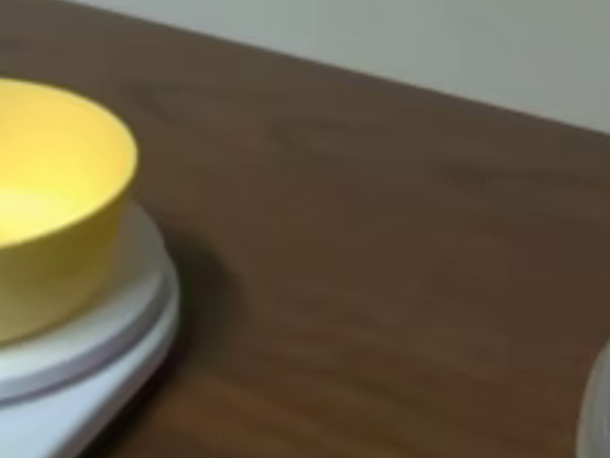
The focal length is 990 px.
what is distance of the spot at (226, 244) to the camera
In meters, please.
Approximately 0.463 meters

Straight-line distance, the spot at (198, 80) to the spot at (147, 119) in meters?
Approximately 0.067 meters

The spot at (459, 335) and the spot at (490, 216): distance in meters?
Approximately 0.107 meters

